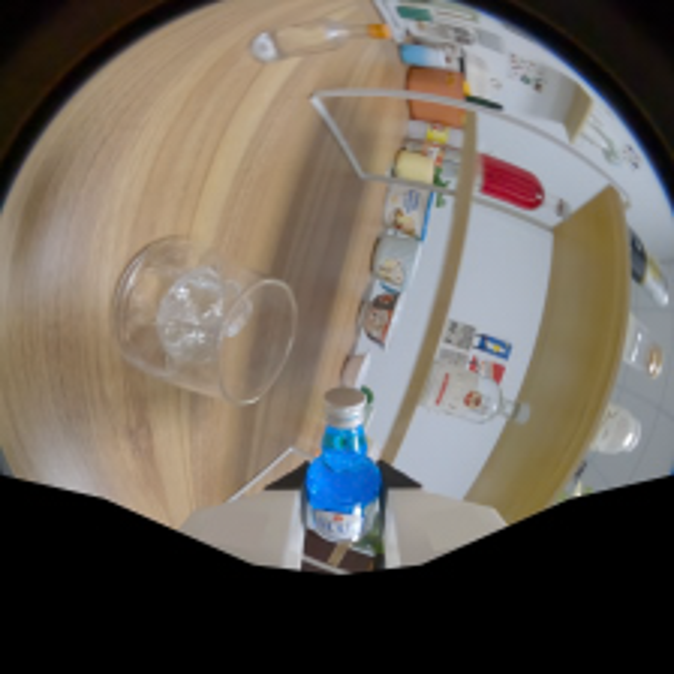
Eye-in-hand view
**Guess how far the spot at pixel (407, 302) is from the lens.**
The depth is 76.7in.

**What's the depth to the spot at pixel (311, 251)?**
Estimated at 11.9in.

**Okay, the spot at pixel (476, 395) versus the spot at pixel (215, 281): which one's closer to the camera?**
The spot at pixel (215, 281), by the look of it.

